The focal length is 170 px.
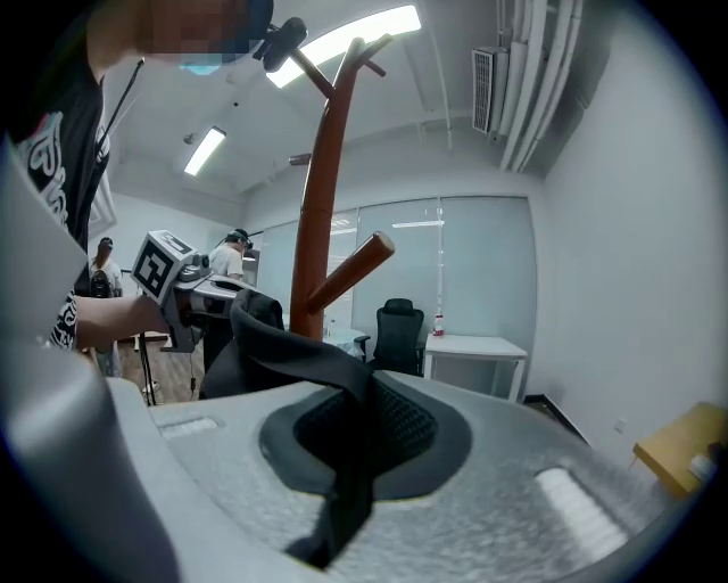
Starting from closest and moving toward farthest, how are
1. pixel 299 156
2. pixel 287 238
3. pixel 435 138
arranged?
1. pixel 299 156
2. pixel 435 138
3. pixel 287 238

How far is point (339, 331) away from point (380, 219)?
1.521 metres

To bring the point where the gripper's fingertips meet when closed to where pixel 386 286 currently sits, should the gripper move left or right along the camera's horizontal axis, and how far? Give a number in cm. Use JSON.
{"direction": "right", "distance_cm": 24.0}

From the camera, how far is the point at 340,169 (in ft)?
8.036

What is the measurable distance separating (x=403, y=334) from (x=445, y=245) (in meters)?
1.123

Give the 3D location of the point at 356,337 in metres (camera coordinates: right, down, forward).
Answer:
(-0.106, 0.488, 1.653)

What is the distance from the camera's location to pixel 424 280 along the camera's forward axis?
194.7cm

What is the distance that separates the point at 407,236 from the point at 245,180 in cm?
360.1

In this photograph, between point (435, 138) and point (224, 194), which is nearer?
point (435, 138)

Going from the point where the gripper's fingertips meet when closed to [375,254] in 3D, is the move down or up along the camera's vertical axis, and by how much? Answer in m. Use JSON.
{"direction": "up", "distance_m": 0.074}

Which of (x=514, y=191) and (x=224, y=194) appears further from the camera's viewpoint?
(x=224, y=194)

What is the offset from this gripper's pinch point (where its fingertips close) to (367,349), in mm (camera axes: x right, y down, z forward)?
(15, 734, 2042)

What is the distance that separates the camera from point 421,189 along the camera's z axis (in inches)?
78.04

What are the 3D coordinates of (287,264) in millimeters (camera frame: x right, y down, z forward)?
(-1396, -409, 2818)

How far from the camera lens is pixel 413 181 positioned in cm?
202.2

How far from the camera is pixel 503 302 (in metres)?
1.595

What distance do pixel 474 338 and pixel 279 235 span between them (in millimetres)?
3447

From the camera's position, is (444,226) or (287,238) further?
(287,238)

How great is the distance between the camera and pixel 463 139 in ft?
5.717

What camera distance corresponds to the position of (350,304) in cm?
228.4

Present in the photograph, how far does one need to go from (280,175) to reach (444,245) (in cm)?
351.6

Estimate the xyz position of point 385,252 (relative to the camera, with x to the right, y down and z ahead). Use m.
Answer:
(0.011, -0.022, 0.104)

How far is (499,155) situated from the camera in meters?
1.570

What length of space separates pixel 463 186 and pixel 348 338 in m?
2.238

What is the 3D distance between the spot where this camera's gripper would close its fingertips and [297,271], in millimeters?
105

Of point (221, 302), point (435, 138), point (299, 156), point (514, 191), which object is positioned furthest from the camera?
point (435, 138)

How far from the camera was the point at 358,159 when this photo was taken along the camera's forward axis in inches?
91.68
